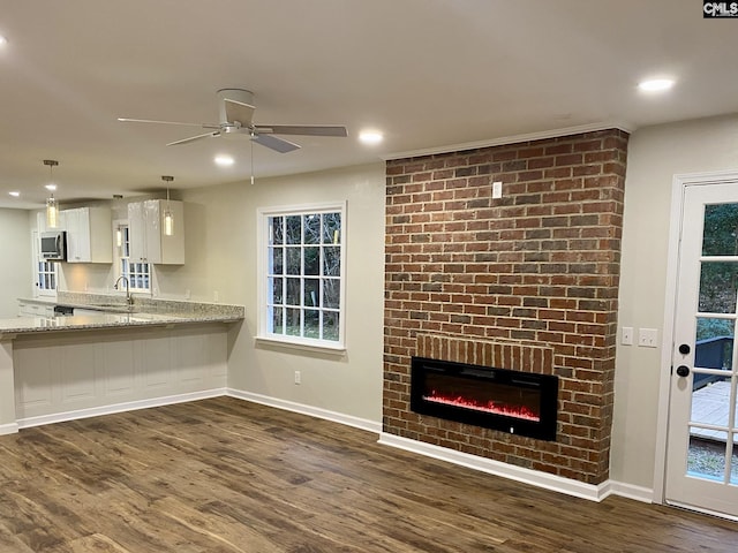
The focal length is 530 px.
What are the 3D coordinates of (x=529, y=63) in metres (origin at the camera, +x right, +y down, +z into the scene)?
(0.71, -0.94, 2.33)

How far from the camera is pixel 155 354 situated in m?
5.53

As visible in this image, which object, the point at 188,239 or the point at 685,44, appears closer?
the point at 685,44

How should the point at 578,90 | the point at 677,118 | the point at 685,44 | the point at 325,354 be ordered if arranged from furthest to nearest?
1. the point at 325,354
2. the point at 677,118
3. the point at 578,90
4. the point at 685,44

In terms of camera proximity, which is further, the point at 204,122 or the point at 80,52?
the point at 204,122

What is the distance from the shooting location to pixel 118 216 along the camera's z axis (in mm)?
7574

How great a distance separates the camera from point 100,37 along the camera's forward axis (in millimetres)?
2080

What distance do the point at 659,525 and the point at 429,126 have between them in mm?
2778

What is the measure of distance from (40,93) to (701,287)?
3952 millimetres

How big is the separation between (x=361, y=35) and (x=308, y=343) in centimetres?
365

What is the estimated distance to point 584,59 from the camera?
2.28 metres

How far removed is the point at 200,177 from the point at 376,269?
2.34m

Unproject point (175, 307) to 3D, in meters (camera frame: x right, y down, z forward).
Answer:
(-2.44, 0.39, 6.65)

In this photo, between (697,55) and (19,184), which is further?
(19,184)

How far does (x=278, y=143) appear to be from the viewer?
2.89 meters

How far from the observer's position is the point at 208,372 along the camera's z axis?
19.7 ft

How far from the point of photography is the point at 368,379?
4.81 meters

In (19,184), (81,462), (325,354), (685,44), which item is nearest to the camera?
(685,44)

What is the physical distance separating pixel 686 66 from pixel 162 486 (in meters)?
3.82

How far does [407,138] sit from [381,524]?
8.32ft

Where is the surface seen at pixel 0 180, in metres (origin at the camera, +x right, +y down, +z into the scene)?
(-4.16, -1.09, 5.93)

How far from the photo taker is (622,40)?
2076 millimetres

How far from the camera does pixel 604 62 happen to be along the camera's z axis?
231 centimetres
